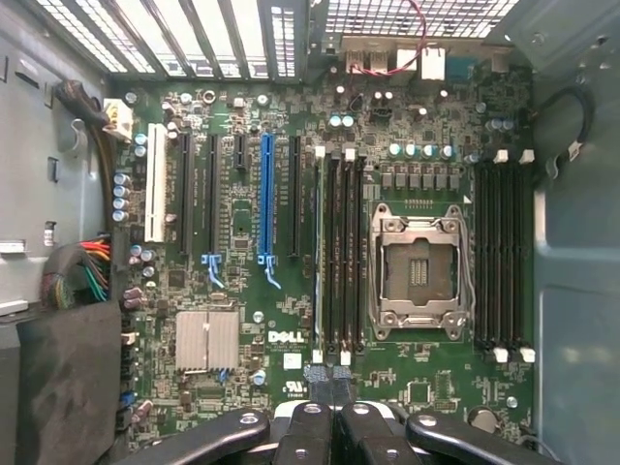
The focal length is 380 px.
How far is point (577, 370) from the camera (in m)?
0.252
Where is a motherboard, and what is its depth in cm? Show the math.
Pixel: (304, 223)
Edges: (129, 256), (529, 251)
Span in pixels = √((529 − 129)² + (256 − 251)²) = 400 px
Physical span ≈ 30.8 cm
Distance from the camera = focal length × physical span / span in pixels = 380 × 30.8 / 400 = 29.3 cm
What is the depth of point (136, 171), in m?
0.290
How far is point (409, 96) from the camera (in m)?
0.301
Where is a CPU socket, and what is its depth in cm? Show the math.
Pixel: (417, 262)
Edges: (417, 217), (417, 327)
Span in pixels = 327 − 217 = 110 px
Physical span ≈ 8.4 cm
Distance from the camera = focal length × physical span / span in pixels = 380 × 8.4 / 110 = 29.0 cm
